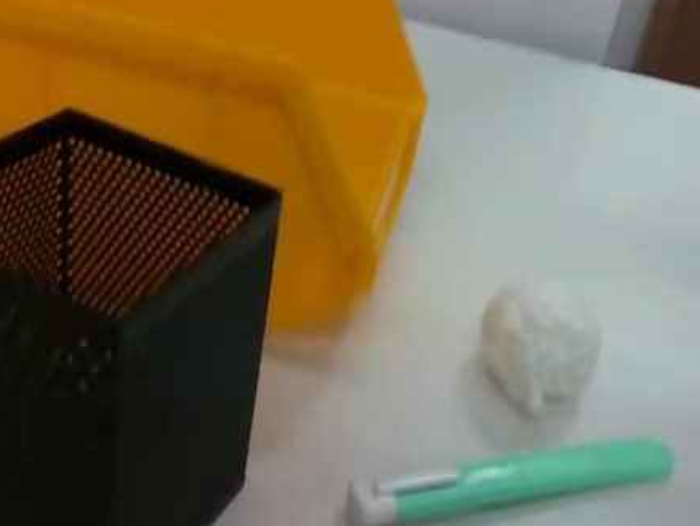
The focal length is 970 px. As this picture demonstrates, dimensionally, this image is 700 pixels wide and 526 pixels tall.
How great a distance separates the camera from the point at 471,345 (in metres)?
0.405

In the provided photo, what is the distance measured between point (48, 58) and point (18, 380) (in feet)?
0.474

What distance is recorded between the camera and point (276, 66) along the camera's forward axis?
31.1 centimetres

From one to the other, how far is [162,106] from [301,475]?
0.133 meters

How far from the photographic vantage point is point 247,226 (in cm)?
24.6

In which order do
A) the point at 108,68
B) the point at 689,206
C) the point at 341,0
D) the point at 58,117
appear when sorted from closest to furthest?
the point at 58,117
the point at 108,68
the point at 341,0
the point at 689,206

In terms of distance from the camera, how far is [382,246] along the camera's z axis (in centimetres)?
39.7

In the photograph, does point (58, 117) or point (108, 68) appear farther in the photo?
point (108, 68)

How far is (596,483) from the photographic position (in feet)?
1.112

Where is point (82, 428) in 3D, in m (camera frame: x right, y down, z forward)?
(-0.061, 0.038, 0.227)

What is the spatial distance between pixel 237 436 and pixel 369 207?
10.6cm

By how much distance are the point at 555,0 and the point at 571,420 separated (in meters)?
0.459

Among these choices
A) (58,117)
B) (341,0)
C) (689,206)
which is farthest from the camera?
(689,206)

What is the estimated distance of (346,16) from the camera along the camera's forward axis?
0.436 meters

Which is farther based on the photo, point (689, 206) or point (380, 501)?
point (689, 206)

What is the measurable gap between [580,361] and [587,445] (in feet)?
0.106

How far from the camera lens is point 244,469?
312mm

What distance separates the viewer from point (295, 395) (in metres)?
0.362

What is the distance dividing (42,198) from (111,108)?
64 mm

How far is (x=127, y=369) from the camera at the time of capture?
0.710 ft

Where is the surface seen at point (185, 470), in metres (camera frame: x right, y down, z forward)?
(-0.044, 0.056, 0.267)

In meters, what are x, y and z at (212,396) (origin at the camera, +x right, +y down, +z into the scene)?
(-0.037, 0.036, 0.264)

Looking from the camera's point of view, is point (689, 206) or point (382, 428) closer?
point (382, 428)
